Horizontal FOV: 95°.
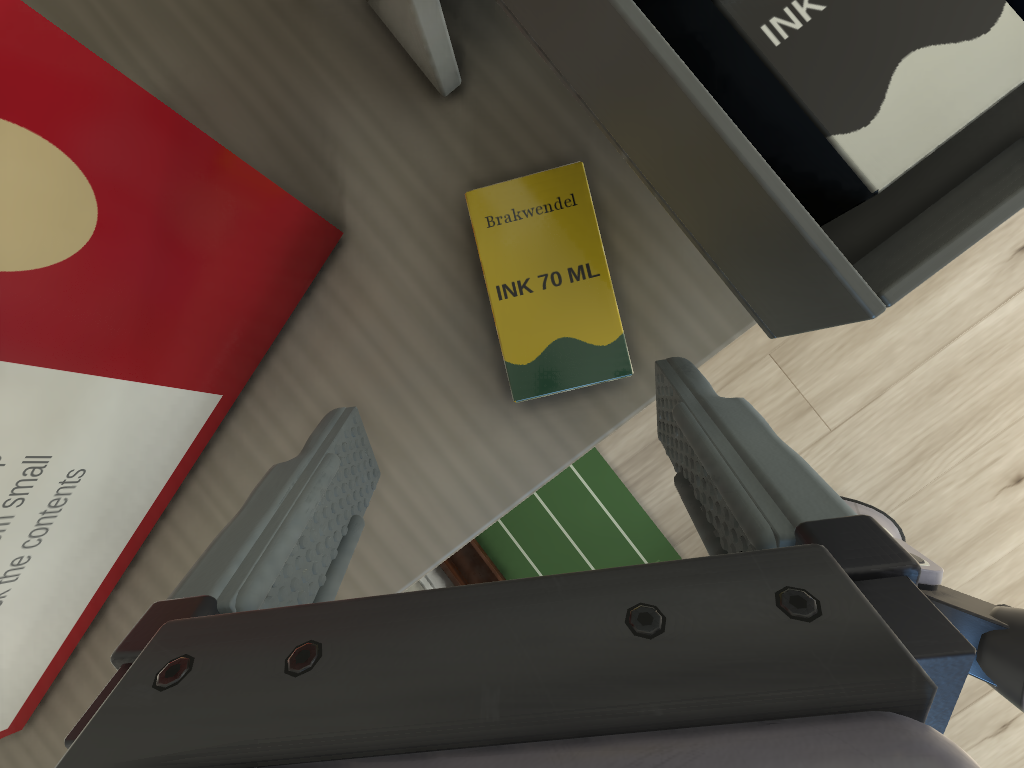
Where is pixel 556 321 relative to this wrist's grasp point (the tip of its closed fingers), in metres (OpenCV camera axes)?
(0.019, -0.037, 0.036)

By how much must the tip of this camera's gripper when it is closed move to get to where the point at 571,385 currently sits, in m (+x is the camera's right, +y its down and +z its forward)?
(0.025, -0.011, 0.036)

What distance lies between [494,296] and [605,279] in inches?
1.79

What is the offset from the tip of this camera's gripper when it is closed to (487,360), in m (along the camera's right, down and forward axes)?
(-0.011, -0.023, 0.069)

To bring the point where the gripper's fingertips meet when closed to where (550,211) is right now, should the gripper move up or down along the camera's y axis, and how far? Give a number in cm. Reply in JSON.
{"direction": "up", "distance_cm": 8.2}

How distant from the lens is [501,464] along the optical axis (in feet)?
0.725

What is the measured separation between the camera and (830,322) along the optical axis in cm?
11.1

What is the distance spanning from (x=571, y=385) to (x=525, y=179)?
0.086 m

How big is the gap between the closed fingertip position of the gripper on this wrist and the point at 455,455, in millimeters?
78

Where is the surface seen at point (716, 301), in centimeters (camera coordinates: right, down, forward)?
(9.4, -3.8, 21.4)

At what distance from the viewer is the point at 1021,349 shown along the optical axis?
2.927ft

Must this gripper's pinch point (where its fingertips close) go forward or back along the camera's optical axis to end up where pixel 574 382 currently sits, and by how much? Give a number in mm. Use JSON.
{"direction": "forward", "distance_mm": 36}

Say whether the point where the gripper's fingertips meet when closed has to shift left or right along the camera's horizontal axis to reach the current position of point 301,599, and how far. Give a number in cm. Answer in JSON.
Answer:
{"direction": "left", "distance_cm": 4.6}

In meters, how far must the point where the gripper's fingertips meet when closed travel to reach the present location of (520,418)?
0.068

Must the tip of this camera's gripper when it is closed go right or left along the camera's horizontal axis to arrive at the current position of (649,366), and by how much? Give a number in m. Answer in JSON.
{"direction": "right", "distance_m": 0.065}

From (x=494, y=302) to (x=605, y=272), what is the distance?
0.153 feet

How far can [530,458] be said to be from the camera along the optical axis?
22.0cm

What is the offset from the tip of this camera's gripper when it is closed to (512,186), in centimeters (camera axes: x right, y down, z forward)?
(0.1, -9.3, 3.8)

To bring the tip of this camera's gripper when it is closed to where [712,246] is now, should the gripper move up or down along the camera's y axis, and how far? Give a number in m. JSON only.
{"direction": "up", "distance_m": 0.052}

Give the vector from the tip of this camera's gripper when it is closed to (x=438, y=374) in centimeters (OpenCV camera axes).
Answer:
(-3.4, -1.7, 7.0)
